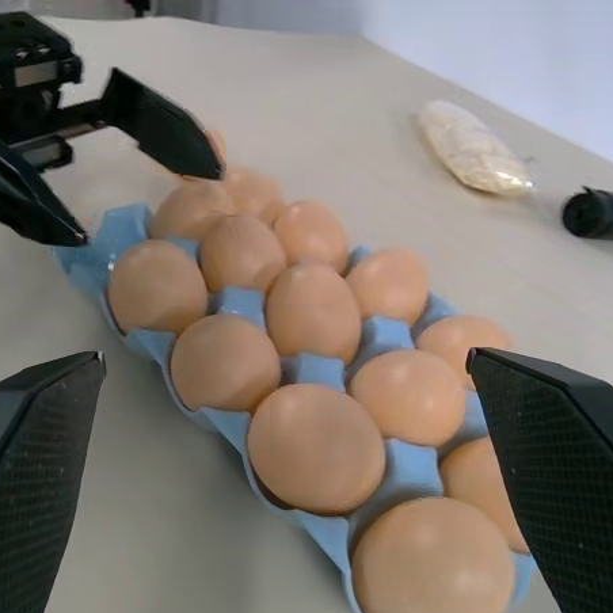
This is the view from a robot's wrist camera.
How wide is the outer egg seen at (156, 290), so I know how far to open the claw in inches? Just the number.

1.6

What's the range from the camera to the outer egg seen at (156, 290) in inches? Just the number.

8.5

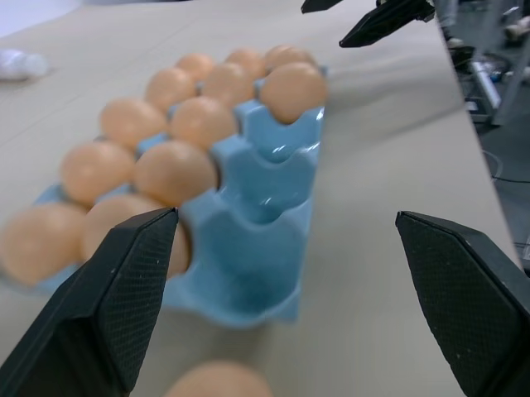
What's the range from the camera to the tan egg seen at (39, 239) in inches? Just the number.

5.6

